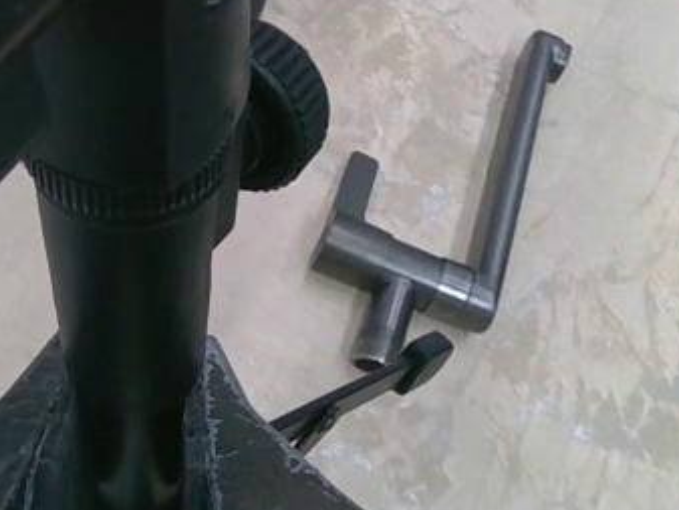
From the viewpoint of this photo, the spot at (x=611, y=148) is 51.1 cm away.
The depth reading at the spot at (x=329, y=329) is 40.2 cm.
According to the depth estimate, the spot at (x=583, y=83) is 52.9 cm from the camera.
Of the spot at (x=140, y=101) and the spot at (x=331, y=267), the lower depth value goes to the spot at (x=140, y=101).
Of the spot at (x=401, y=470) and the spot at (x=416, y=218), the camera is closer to the spot at (x=401, y=470).
